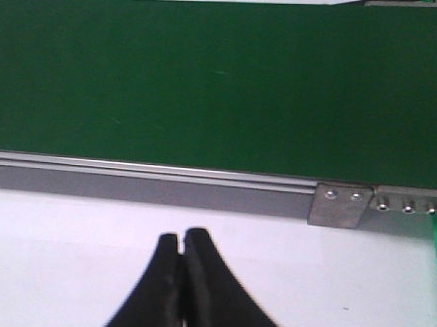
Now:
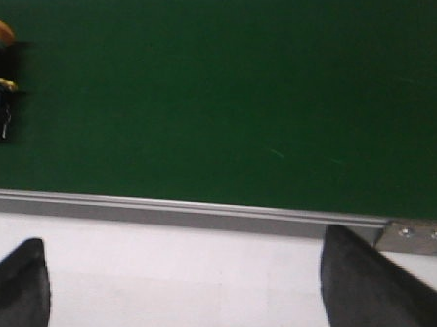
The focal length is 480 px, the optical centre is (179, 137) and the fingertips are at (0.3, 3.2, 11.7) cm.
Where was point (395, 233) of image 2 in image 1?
[322, 198]
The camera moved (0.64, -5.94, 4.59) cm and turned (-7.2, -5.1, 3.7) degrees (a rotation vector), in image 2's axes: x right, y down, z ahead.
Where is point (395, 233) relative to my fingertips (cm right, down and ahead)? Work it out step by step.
Same point in image 1: (322, 198)
Lens distortion: small
Corrected for the turn = (322, 198) rotated by (7.2, 5.1, -3.7) degrees = (371, 127)
Disparity in y = 127 - 233 = -106 px
Pixels from centre = 127 - 137 = -10 px
Depth = (focal length · move down - pixels from centre · move ahead) / disparity = (480 · (-5.94) - (-10) · 4.59) / (-106) = (-2851.2 - (-45.9)) / (-106) = -2805.3 / (-106) = 26.5 cm
Right of the camera ≈ 11.7 cm
Down from the camera ≈ 5.3 cm
Offset = (right, down, depth) - fingertips = (11.7, 5.3, 26.5) - (0.3, 3.2, 11.7) = (11.4, 2.1, 14.8) cm
Between the fingers? no
